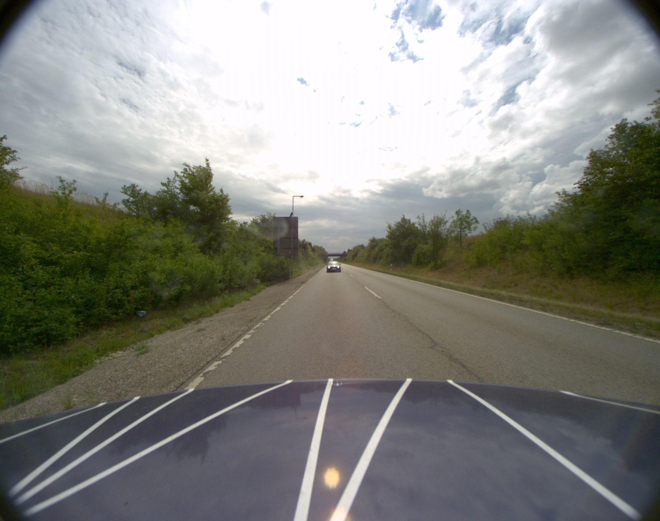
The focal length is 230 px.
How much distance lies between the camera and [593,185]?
32.1 feet

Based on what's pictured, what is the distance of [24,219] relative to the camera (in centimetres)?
550

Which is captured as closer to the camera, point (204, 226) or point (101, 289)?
point (101, 289)

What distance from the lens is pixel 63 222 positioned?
6.88 meters

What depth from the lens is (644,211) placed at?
315 inches

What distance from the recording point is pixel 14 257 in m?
4.71

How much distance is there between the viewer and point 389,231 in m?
43.1

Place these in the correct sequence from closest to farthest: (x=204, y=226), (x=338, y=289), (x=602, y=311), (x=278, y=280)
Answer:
(x=602, y=311) < (x=338, y=289) < (x=204, y=226) < (x=278, y=280)

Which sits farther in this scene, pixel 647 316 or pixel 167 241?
pixel 167 241

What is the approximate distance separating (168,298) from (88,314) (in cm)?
210

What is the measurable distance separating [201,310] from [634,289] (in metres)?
14.7

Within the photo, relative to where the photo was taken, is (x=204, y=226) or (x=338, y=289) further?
(x=204, y=226)

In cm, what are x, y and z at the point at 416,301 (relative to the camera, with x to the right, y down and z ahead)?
(330, 148, 894)

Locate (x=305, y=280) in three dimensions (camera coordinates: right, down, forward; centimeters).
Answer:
(-219, 148, 1962)

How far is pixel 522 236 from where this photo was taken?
15.6 metres

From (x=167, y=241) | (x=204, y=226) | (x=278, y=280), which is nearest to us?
(x=167, y=241)

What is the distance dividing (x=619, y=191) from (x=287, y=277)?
66.3 feet

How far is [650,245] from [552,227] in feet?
14.3

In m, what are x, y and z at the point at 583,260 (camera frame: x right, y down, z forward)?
(10.05, -0.11, 9.25)

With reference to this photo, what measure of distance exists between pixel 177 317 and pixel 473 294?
11986mm

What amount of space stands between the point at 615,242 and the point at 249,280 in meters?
17.8

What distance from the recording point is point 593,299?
8.04 metres

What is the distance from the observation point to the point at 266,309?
838 centimetres
